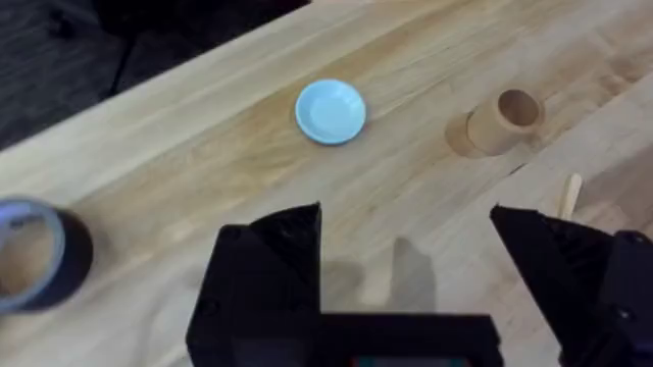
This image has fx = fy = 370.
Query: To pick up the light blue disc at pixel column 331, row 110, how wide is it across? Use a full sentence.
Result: From the image, the width of the light blue disc at pixel column 331, row 110 is estimated at 8.2 cm.
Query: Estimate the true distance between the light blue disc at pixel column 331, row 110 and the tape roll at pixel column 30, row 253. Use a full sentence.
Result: Between the light blue disc at pixel column 331, row 110 and the tape roll at pixel column 30, row 253, the distance is 33.6 cm.
